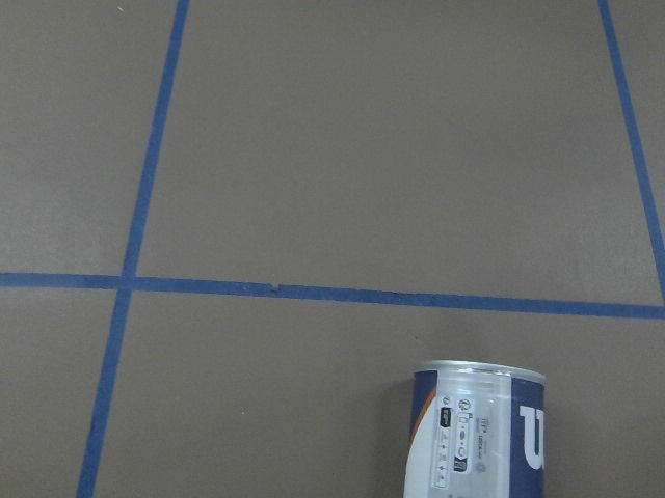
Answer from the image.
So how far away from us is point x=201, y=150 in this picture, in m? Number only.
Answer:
0.341
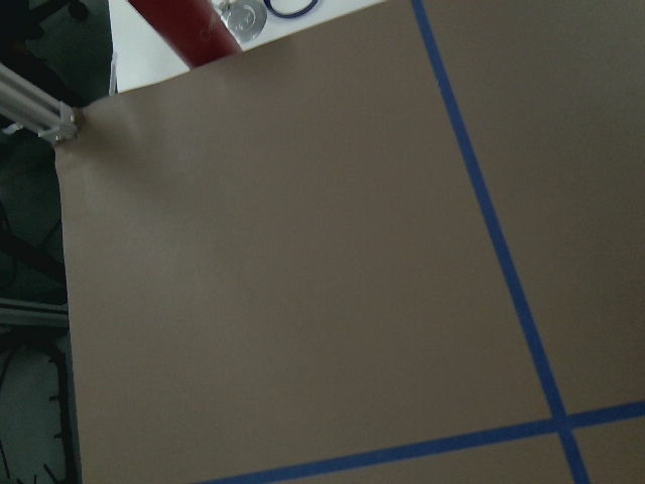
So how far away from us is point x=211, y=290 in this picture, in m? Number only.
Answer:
0.374
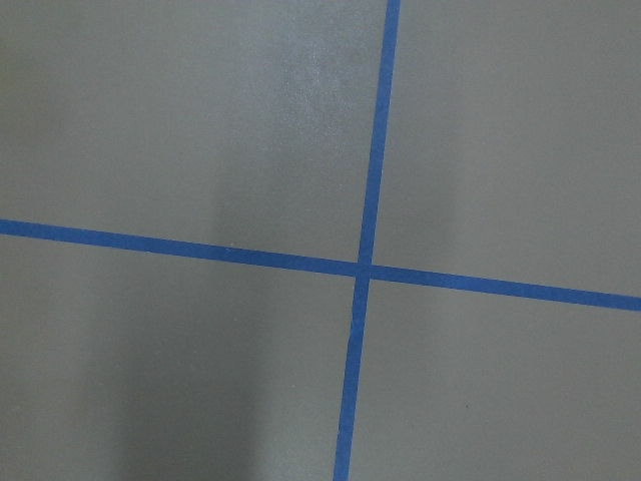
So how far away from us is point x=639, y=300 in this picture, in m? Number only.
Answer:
0.335
